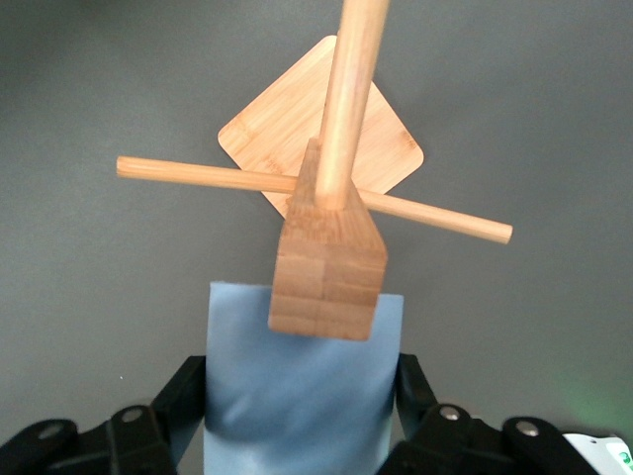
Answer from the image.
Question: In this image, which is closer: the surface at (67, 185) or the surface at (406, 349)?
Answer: The surface at (67, 185).

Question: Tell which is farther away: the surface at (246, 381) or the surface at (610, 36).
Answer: The surface at (610, 36).

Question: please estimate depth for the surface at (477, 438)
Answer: Approximately 10.4cm.

